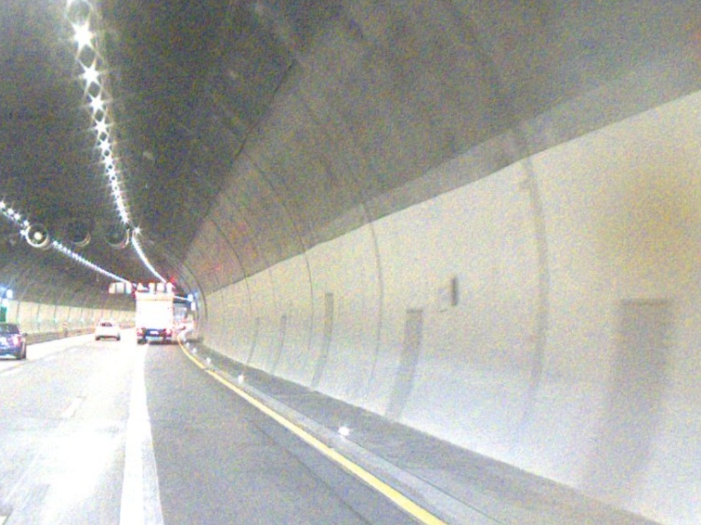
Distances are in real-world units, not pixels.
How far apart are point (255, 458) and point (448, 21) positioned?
16.7ft

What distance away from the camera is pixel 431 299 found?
2127 centimetres

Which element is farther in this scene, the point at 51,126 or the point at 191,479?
the point at 51,126

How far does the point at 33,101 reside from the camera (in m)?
46.5

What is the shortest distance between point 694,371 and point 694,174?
138 cm

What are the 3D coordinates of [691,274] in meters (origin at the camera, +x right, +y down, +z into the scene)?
(2.53, 0.09, 11.61)

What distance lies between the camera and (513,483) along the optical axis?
1361 cm

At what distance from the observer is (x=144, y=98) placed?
3879 cm

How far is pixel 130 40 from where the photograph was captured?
31.8m

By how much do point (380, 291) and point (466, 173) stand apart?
7783 millimetres

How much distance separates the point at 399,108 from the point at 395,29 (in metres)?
2.22

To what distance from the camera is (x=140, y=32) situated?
99.8 ft

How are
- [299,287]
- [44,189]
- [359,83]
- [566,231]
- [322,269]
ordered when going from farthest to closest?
[44,189] → [299,287] → [322,269] → [359,83] → [566,231]

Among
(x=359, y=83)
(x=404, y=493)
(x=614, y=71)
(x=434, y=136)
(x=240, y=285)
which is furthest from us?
(x=240, y=285)

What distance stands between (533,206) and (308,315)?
67.7ft

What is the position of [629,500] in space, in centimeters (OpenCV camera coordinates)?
(214, 175, 1185)

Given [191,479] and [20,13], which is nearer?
[191,479]

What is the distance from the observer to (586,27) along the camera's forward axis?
1262 cm

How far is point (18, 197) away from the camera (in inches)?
3074

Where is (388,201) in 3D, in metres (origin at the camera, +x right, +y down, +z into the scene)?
(0.57, -0.89, 23.35)

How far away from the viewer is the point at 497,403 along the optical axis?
16.7 metres

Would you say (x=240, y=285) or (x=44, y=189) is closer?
(x=240, y=285)

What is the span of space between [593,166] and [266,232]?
91.9 ft
